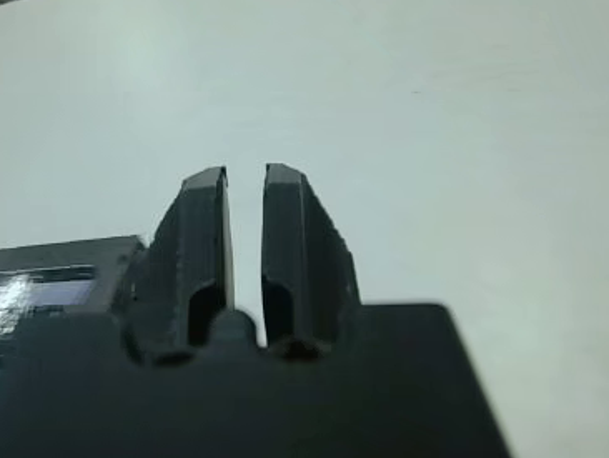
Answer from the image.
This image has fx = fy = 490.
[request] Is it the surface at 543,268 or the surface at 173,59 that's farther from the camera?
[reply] the surface at 173,59
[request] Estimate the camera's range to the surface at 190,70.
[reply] 38.3 cm
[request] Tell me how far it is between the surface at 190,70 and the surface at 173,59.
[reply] 3.4 cm
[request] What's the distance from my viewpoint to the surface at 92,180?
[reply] 31.4 cm
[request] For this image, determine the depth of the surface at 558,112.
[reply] 24.5 cm
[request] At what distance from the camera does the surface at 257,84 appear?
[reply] 34.0 cm
